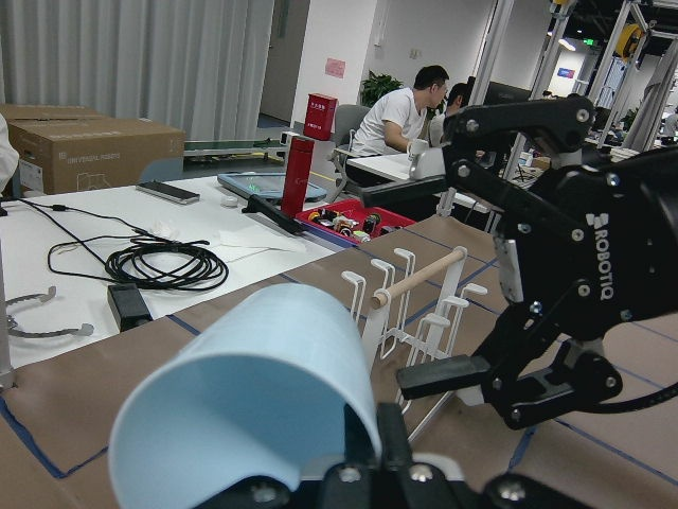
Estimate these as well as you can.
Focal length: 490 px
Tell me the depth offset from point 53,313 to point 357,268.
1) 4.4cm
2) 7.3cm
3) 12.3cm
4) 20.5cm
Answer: 4) 20.5cm
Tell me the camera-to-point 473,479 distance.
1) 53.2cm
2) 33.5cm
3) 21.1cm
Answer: 1) 53.2cm
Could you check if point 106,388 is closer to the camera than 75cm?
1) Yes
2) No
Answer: 1) Yes
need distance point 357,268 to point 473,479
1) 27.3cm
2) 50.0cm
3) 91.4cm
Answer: 2) 50.0cm
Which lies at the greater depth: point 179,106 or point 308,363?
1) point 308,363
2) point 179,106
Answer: 2) point 179,106
